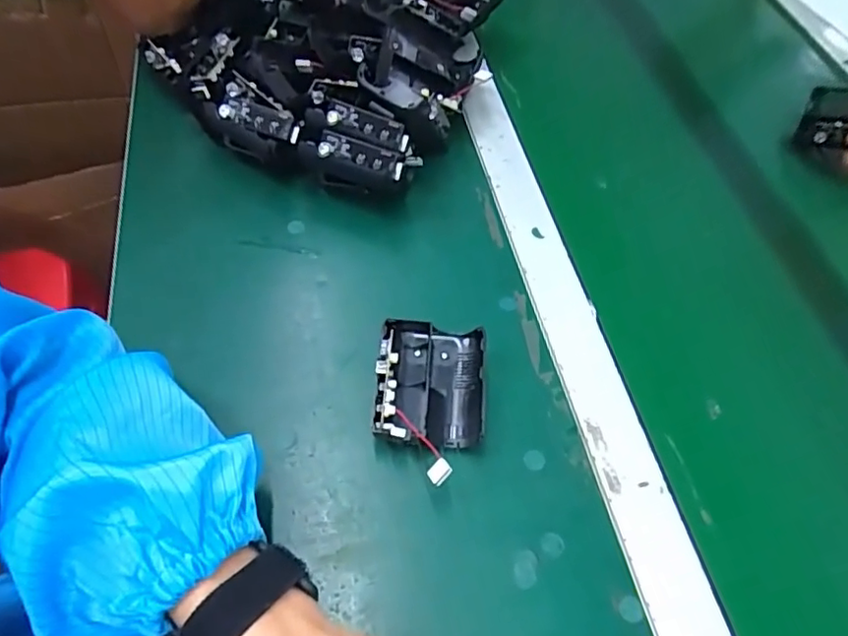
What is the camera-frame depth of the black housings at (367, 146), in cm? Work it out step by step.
Edge pixels: (304, 120), (422, 162)
Physical span across the view ≈ 9.9 cm
Span in pixels = √((422 − 304)² + (162 − 120)²) = 125 px
Focal length ≈ 590 px
Distance = focal length × physical span / span in pixels = 590 × 9.9 / 125 = 46.7 cm
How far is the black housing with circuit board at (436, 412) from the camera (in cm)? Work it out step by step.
Edge pixels: (431, 324), (431, 483)
Physical span across the view ≈ 10.0 cm
Span in pixels = 483 − 324 = 159 px
Distance = focal length × physical span / span in pixels = 590 × 10.0 / 159 = 37.1 cm
